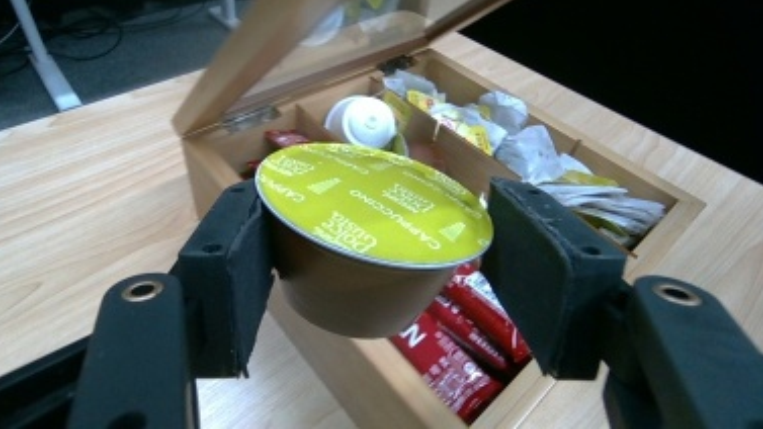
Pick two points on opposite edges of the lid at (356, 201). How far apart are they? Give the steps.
True size ~ 4.8 cm
Edge pixels: (256, 176), (489, 234)
Size in pixels = sqrt((489 - 256)**2 + (234 - 176)**2) = 240 px
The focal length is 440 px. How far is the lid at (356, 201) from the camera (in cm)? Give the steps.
Depth = focal length * true size / size in pixels = 440 * 4.8 / 240 = 8.8 cm
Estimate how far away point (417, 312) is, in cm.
8.9
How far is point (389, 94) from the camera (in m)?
0.325
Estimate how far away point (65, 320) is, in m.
0.257
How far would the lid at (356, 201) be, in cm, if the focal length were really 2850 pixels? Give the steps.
Depth = focal length * true size / size in pixels = 2850 * 4.8 / 240 = 57.0 cm
